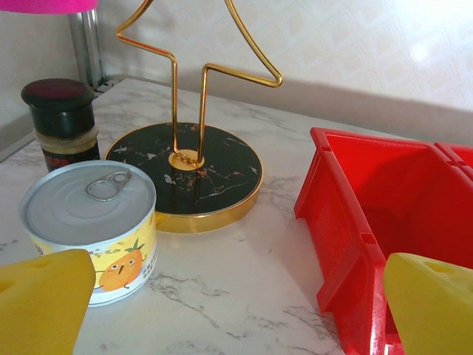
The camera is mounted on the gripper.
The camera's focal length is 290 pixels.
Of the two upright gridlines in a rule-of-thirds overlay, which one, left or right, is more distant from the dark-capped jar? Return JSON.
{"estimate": "right"}
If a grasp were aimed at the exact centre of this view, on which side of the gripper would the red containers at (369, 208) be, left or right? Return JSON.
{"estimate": "right"}
